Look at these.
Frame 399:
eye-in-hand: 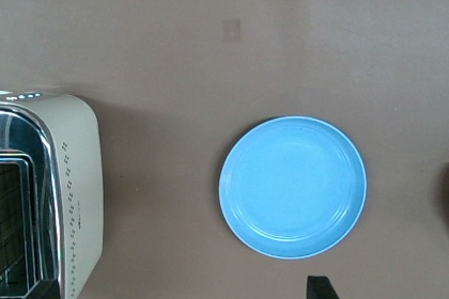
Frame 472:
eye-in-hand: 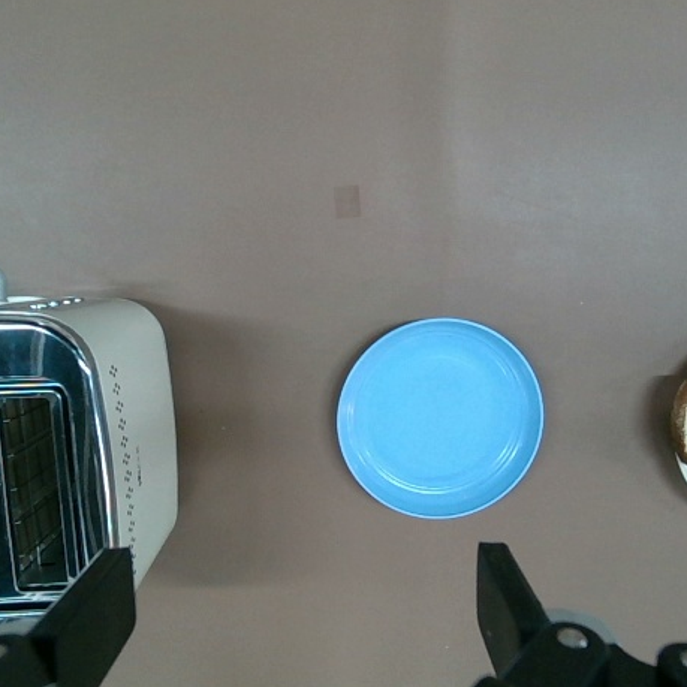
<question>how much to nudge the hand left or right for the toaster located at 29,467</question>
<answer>Left 21.8 centimeters</answer>
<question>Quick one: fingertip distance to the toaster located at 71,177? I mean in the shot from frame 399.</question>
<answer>29.1 centimeters</answer>
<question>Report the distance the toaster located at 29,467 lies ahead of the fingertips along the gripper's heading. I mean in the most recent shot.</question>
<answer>24.7 centimeters</answer>
